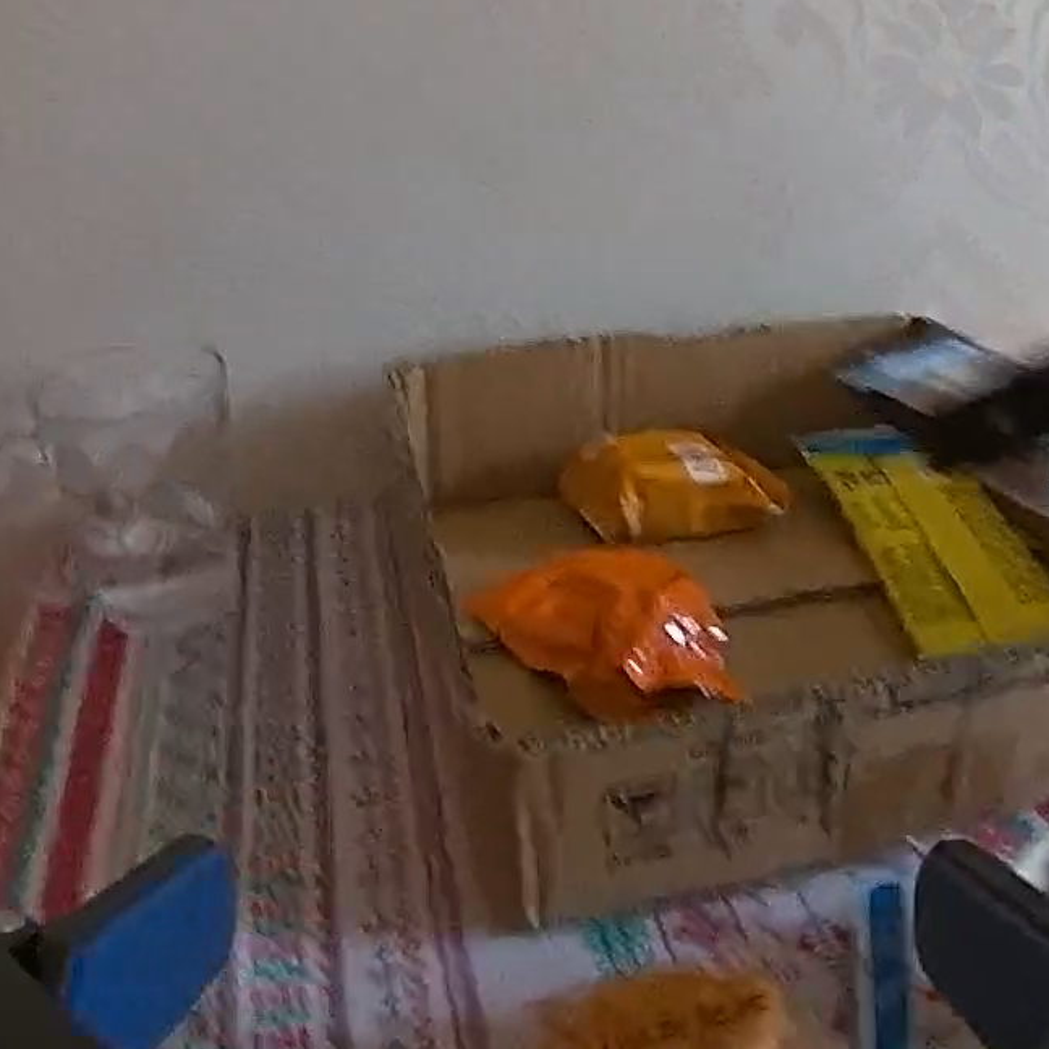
The longest visible dimension of the orange snack packet at (x=638, y=486) is 8.7cm.
From where the picture was taken, the orange snack packet at (x=638, y=486) is about 47.3cm away.
In camera coordinates, the cardboard box has a depth of 31.2cm.
